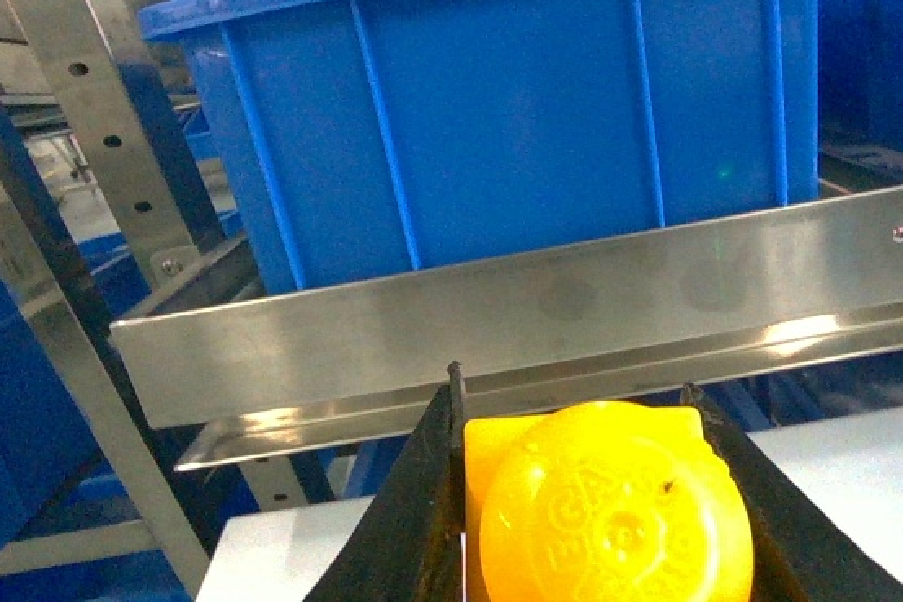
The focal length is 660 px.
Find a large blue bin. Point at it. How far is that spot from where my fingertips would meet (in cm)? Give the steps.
Where the fingertips would meet: at (564, 416), depth ≈ 10.0 cm
Large blue bin: at (590, 77), depth ≈ 32.4 cm
Forward = object depth - fingertip depth = 32.4 - 10.0 = 22.4 cm
Right of the fingertips ≈ 3.3 cm
Down from the fingertips ≈ -11.7 cm
Total distance = √(forward² + right² + down²) = √(22.4² + 3.3² + (-11.7)²) = 25.5 cm
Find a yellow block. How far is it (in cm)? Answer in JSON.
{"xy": [610, 534], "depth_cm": 6.3}
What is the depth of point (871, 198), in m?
0.349
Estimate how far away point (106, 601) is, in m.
0.793
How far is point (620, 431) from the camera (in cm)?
7.3
